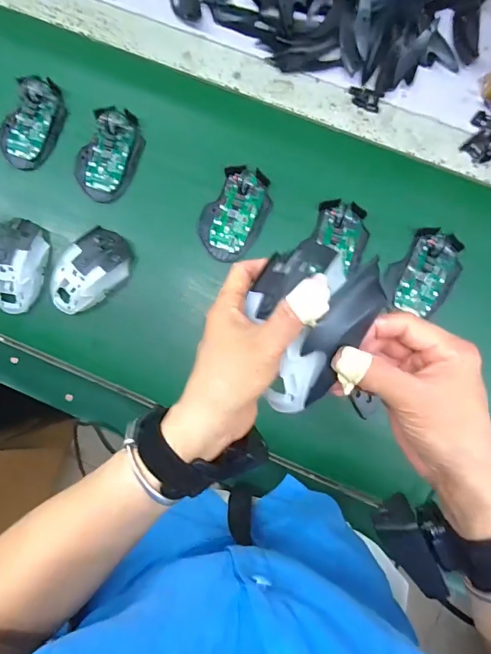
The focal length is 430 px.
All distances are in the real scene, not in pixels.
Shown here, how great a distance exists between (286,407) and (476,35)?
538 millimetres

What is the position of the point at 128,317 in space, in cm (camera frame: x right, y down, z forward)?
(-18.1, -1.5, 65.5)

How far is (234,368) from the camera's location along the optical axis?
25.5cm

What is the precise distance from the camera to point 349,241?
1.673 ft

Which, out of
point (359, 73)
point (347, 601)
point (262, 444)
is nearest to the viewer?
point (347, 601)

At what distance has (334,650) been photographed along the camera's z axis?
195 millimetres

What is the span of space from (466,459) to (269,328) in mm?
139

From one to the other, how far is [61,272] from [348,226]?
1.133ft

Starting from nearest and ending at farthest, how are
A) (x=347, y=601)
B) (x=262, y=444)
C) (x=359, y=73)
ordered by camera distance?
1. (x=347, y=601)
2. (x=262, y=444)
3. (x=359, y=73)

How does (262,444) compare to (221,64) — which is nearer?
(262,444)

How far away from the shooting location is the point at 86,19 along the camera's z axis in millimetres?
557

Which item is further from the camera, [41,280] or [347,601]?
[41,280]

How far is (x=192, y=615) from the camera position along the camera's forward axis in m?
0.211

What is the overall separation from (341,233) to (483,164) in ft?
0.626

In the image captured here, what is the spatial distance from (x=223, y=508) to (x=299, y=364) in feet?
0.651

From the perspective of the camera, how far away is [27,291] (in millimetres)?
524

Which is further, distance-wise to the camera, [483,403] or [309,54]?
[309,54]

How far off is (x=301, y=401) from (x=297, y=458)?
0.302 metres

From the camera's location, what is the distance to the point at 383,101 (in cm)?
52.4

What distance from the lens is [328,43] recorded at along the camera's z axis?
521mm

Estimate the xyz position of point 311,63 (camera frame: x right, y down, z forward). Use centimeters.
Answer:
(8.2, -32.8, 52.9)

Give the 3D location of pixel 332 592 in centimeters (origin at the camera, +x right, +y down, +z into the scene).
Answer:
(5.1, 15.7, 25.0)

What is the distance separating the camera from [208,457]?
273 millimetres
